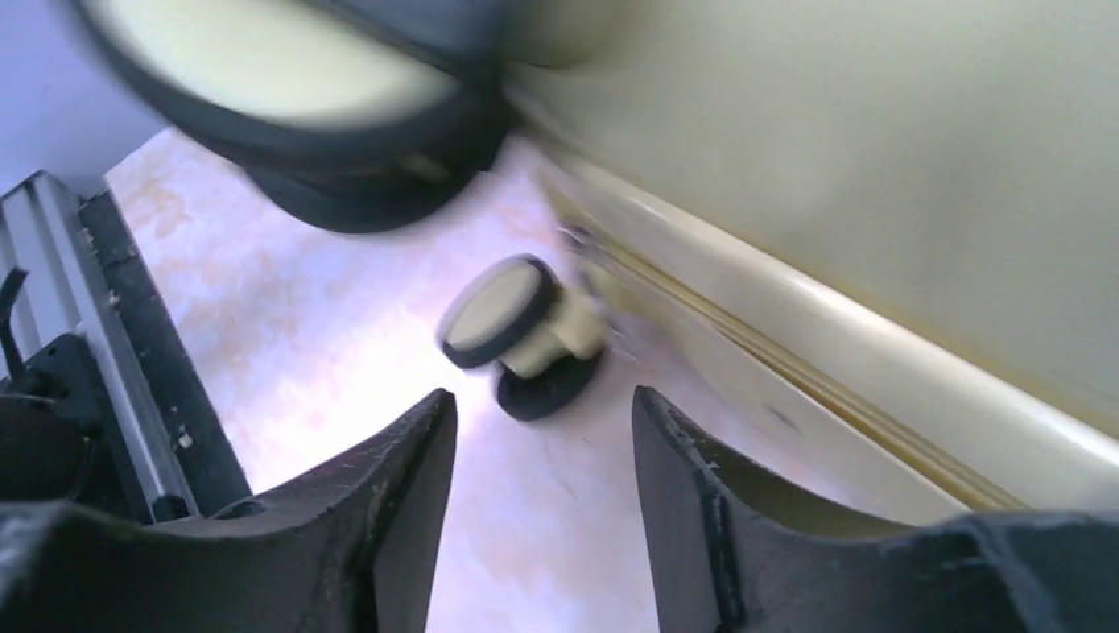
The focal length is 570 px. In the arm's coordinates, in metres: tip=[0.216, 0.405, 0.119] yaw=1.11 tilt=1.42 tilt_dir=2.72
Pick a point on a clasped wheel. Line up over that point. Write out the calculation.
Clasped wheel: at (523, 322)
Where the gripper would land: (610, 498)
Gap right in the image: about -0.021 m
Gap up in the image: about 0.052 m
Image right, in the arm's axes = (cos(yaw), sin(yaw)) = (cos(1.11), sin(1.11)) = (0.445, 0.896)
Image up, in the arm's axes = (-sin(yaw), cos(yaw)) = (-0.896, 0.445)
Move = gap right * image right + gap up * image up = -0.021 * (0.445, 0.896) + 0.052 * (-0.896, 0.445) = (-0.056, 0.004) m
Goal = tip + move = (0.216, 0.405) + (-0.056, 0.004) = (0.160, 0.409) m
Distance to move = sqrt((-0.056)^2 + 0.004^2) = 0.056 m
Lined up already (within 0.02 m)? 0.056 >= 0.02, so no
